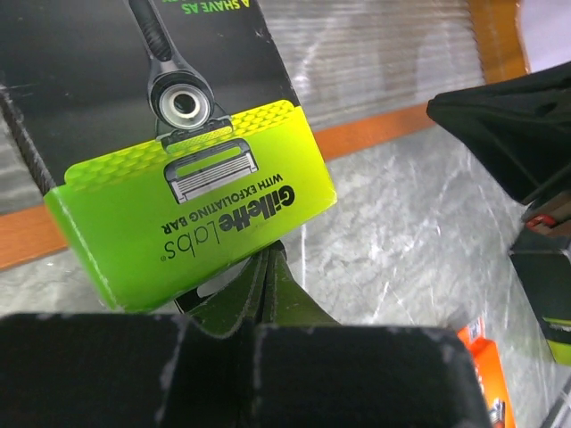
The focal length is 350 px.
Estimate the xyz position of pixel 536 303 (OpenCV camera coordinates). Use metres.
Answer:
(0.297, 0.103, 0.406)

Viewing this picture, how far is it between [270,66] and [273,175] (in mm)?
47

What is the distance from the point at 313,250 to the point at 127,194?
154 mm

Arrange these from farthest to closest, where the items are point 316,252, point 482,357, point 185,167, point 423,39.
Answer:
point 423,39, point 482,357, point 316,252, point 185,167

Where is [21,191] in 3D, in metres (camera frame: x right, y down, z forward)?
(-0.119, -0.011, 0.157)

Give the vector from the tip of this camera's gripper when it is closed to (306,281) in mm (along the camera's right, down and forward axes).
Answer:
(21, 27, 89)

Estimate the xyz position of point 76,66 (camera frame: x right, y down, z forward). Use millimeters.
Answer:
(-64, -46, 106)

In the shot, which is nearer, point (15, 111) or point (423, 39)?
point (15, 111)

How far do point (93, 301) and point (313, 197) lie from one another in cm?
11.9

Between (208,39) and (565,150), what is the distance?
0.557 feet

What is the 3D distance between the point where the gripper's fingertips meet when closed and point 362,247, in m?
0.137

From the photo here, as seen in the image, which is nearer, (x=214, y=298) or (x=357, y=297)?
(x=214, y=298)

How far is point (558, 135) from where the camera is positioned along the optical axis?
161 millimetres

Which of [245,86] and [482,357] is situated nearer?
[245,86]

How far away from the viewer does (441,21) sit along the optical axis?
353mm

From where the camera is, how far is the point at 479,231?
36.4 centimetres

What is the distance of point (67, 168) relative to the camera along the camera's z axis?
10.2cm

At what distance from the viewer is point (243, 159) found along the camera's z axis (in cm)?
13.3

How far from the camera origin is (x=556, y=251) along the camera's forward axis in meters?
0.355

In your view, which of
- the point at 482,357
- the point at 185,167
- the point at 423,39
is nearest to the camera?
the point at 185,167

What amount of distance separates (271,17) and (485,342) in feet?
1.078

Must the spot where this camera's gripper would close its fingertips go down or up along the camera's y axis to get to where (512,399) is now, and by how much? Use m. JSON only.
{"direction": "down", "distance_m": 0.182}

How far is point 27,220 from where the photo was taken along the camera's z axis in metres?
0.142

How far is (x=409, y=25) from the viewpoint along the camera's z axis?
323mm

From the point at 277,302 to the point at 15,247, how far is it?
0.115 meters

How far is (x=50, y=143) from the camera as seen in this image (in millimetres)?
100

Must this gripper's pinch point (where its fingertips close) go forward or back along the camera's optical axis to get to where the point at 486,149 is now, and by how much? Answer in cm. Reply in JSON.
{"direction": "forward", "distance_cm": 5.2}
